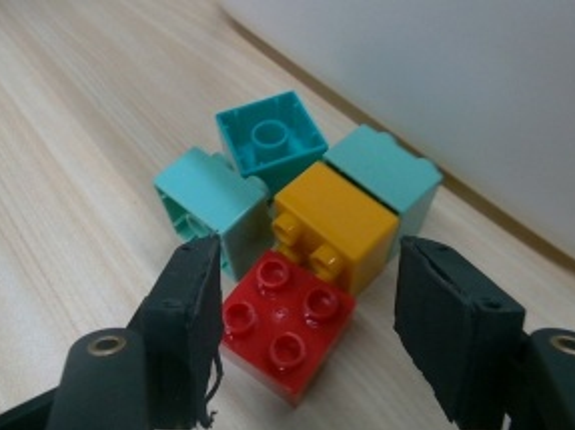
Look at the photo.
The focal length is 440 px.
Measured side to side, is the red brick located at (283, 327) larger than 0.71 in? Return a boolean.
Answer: True
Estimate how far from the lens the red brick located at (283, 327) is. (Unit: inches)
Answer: 4.7 in
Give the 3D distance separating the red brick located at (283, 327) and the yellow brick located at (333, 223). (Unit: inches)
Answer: 1.3 in
